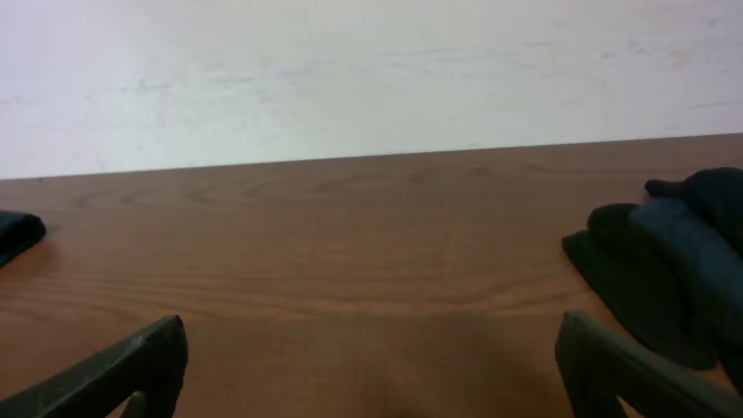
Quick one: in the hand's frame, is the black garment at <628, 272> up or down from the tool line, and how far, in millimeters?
Shift 112 millimeters down.

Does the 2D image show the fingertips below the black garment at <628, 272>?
Yes.

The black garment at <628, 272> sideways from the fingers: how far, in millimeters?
222 millimeters right or so.

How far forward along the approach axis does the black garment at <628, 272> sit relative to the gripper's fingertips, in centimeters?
19.8 centimeters ahead.

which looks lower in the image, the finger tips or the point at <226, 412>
In the image, the point at <226, 412> appears lower than the finger tips.

